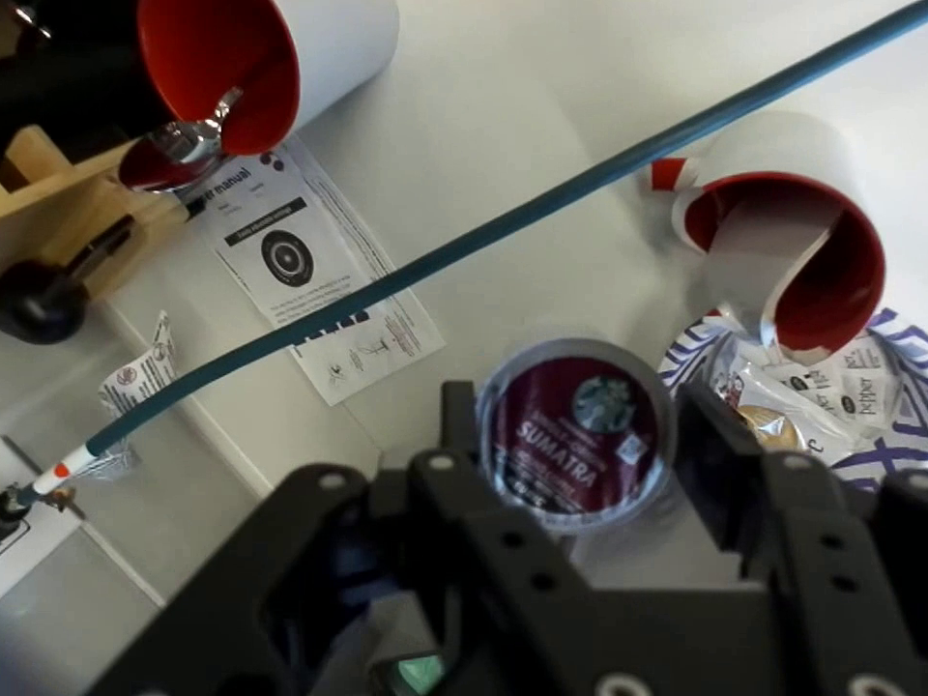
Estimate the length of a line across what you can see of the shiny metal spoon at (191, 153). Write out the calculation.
Physical size ~ 2.8 cm
Opposite edges: (174, 121), (203, 176)
Size in the image = sqrt((203 - 174)**2 + (176 - 121)**2) = 62 px
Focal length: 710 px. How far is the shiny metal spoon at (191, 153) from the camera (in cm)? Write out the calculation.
Distance = focal length * physical size / size in the image = 710 * 2.8 / 62 = 32.1 cm
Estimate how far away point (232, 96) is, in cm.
35.9
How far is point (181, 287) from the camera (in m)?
0.58
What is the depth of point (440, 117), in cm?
42.2
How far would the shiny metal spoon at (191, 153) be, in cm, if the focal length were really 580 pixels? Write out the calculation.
Distance = focal length * physical size / size in the image = 580 * 2.8 / 62 = 26.2 cm
